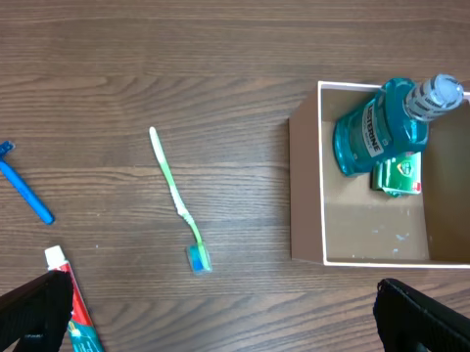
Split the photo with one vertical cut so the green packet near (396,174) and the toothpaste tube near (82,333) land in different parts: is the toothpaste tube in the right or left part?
left
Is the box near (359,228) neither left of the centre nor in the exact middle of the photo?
yes
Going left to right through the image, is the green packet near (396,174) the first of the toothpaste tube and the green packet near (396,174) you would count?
no
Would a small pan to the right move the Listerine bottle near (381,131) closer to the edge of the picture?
no
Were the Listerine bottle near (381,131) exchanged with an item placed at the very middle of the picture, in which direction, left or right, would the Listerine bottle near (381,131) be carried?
left
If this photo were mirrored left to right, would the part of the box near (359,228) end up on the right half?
no
